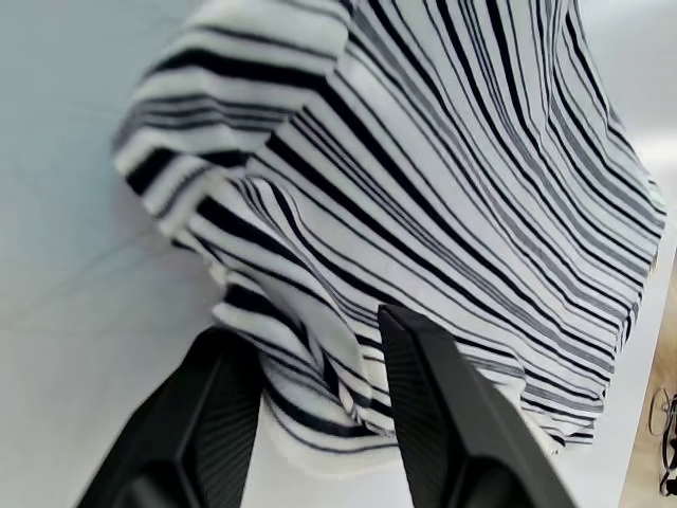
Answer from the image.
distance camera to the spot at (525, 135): 6.3 in
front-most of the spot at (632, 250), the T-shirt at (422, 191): the T-shirt at (422, 191)
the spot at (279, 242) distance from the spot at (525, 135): 5.9 in
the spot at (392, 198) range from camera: 4.5 in
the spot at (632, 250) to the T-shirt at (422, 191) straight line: 8.5 in
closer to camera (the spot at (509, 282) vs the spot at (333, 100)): the spot at (333, 100)
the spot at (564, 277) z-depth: 7.8 in
